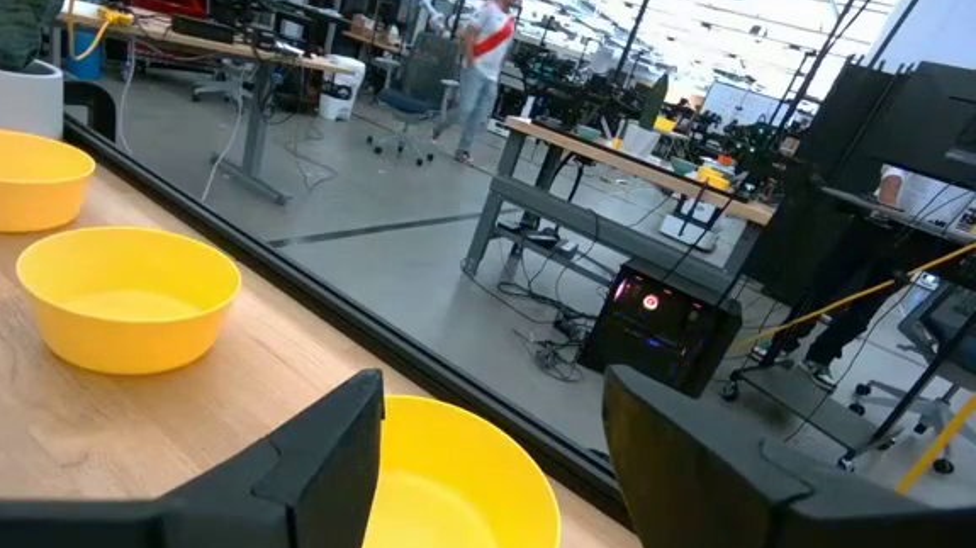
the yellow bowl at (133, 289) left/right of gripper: left
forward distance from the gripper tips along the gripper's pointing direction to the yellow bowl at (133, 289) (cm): 26.0
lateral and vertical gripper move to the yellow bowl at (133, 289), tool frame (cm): left 22.2 and down 7.2
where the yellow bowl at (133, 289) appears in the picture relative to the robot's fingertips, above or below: above
